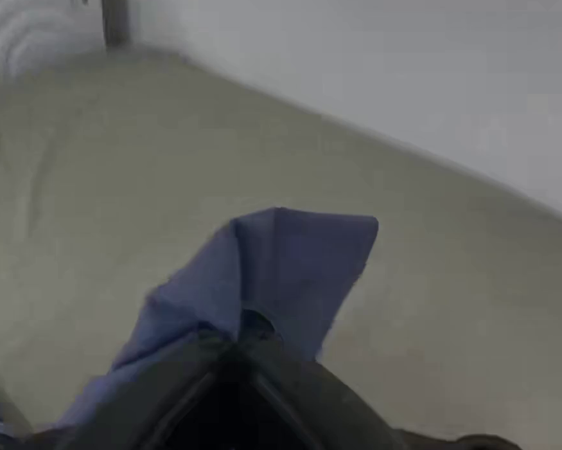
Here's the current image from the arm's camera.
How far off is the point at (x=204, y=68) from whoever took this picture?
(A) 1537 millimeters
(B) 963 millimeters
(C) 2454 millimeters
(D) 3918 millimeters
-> B
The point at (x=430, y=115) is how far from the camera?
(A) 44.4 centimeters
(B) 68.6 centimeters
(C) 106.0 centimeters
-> B
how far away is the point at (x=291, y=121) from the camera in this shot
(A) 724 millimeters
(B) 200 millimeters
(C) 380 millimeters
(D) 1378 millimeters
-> A
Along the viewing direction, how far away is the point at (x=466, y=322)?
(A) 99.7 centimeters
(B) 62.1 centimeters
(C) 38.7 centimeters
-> C
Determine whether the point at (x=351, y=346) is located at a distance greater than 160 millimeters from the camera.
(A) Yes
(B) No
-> A
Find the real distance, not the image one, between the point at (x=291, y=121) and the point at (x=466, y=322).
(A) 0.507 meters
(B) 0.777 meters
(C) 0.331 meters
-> A
